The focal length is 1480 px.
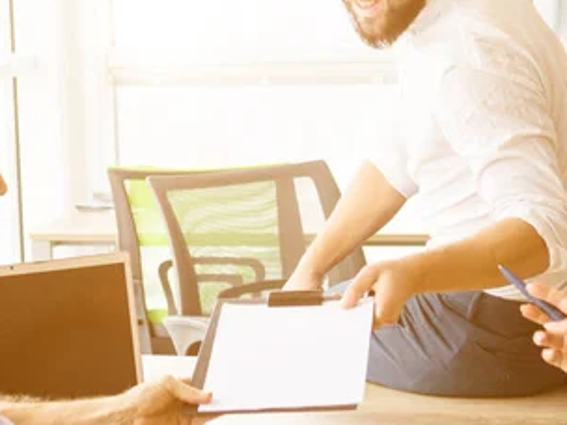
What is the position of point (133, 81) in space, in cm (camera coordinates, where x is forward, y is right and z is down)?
(698, -71, -62)

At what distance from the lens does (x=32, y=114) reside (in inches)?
262

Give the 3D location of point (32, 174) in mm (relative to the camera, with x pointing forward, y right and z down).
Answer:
(6649, -1123, -171)

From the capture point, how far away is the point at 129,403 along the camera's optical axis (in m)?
2.35

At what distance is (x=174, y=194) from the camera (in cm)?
428

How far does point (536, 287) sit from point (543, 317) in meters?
0.05

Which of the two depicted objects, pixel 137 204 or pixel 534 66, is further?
pixel 137 204

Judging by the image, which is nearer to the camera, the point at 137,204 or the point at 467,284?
the point at 467,284

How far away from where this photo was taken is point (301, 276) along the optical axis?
3.04 m

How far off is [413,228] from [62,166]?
2593mm

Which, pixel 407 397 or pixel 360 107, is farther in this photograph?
pixel 360 107

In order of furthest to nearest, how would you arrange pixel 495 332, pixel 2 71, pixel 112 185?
pixel 2 71 > pixel 112 185 > pixel 495 332

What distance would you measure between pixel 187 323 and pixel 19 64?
2539mm

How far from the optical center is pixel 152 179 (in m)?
4.23

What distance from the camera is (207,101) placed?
7044 millimetres

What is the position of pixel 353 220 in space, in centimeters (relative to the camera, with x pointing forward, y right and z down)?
(321, 15, 2)

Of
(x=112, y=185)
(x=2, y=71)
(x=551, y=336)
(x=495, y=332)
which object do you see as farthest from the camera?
(x=2, y=71)

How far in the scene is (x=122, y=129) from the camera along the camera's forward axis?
7.05m

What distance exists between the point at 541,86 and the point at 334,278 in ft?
5.70

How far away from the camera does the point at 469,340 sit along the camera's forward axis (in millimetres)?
2673

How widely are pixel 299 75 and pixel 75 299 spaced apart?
459 centimetres

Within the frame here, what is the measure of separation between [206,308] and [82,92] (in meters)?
2.75

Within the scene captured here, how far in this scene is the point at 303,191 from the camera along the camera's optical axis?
537cm
